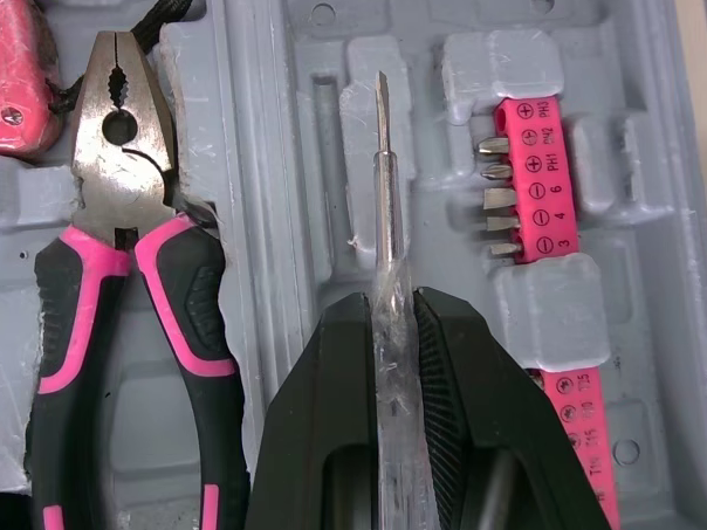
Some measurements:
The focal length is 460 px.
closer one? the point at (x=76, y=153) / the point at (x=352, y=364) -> the point at (x=352, y=364)
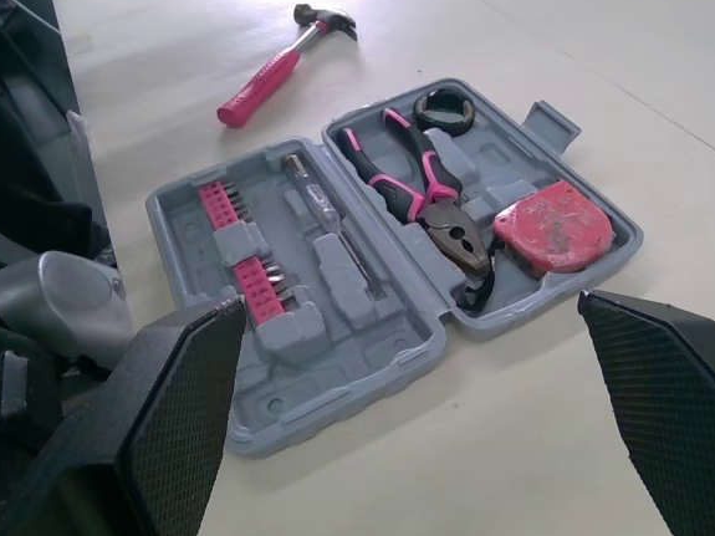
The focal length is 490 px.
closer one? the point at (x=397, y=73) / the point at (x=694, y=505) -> the point at (x=694, y=505)
